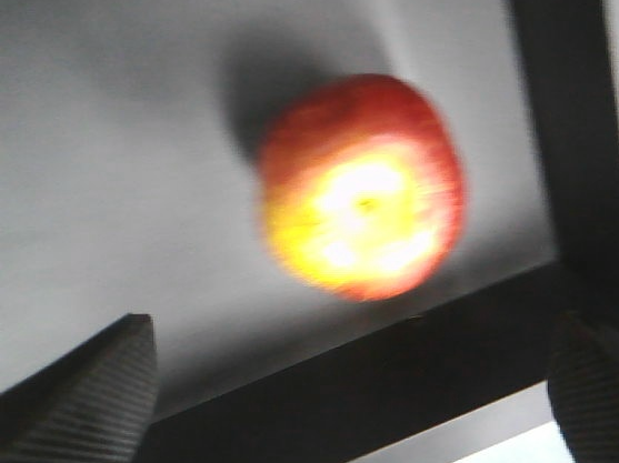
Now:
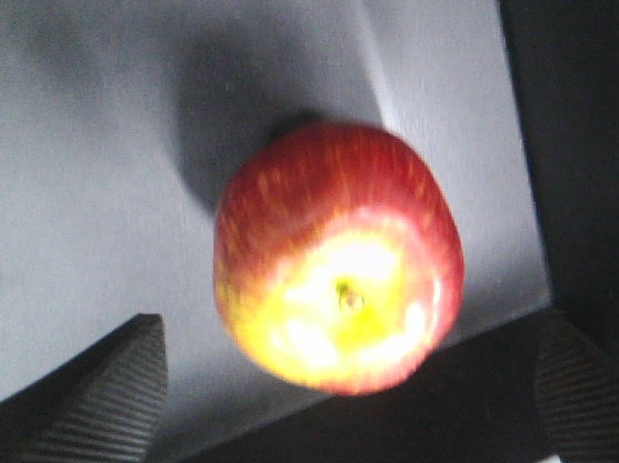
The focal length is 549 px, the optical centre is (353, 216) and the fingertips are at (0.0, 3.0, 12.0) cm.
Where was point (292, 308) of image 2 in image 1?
[320, 215]
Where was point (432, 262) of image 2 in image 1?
[436, 179]
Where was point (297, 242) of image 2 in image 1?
[324, 162]
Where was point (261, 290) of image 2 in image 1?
[295, 201]
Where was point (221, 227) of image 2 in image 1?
[263, 156]
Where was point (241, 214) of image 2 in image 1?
[279, 143]
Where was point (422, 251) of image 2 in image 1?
[427, 169]
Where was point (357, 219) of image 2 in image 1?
[372, 142]
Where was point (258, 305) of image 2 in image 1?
[293, 215]
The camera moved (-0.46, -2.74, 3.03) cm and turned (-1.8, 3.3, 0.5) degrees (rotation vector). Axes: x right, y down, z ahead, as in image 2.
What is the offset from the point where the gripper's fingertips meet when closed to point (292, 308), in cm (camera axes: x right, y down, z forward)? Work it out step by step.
Match in image 1: (320, 215)
Lens distortion: small
Without the rotation = (320, 215) rotated by (1.8, -3.3, -0.5) degrees = (288, 198)
Shift in y = 198 - 308 = -110 px
Pixels from centre = 198 - 216 = -18 px
Depth = (focal length * move down - pixels from centre * move ahead) / shift = (549 * (-2.74) - (-18) * 3.03) / (-110) = (-1504.26 - (-54.54)) / (-110) = -1449.72 / (-110) = 13.2 cm
Right of the camera = (x - centre x) * depth / focal length = (292 - 353) * 13.2 / 549 = -1.5 cm
Down from the camera = (y - centre y) * depth / focal length = (308 - 216) * 13.2 / 549 = 2.2 cm
From the fingertips = (right, down, depth) - fingertips = (-1.5, 2.2, 13.2) - (0.0, 3.0, 12.0) = (-1.5, -0.8, 1.2) cm
Between the fingers? maybe
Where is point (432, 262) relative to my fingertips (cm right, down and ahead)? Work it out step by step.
Match in image 1: (436, 179)
Lens distortion: small
Without the rotation = (436, 179) rotated by (1.8, -3.3, -0.5) degrees = (404, 161)
Shift in y = 161 - 262 = -101 px
Pixels from centre = 161 - 216 = -55 px
Depth = (focal length * move down - pixels from centre * move ahead) / shift = (549 * (-2.74) - (-55) * 3.03) / (-101) = (-1504.26 - (-166.65)) / (-101) = -1337.61 / (-101) = 13.2 cm
Right of the camera = (x - centre x) * depth / focal length = (432 - 353) * 13.2 / 549 = 1.9 cm
Down from the camera = (y - centre y) * depth / focal length = (262 - 216) * 13.2 / 549 = 1.1 cm
From the fingertips = (right, down, depth) - fingertips = (1.9, 1.1, 13.2) - (0.0, 3.0, 12.0) = (1.9, -1.9, 1.2) cm
Between the fingers? no
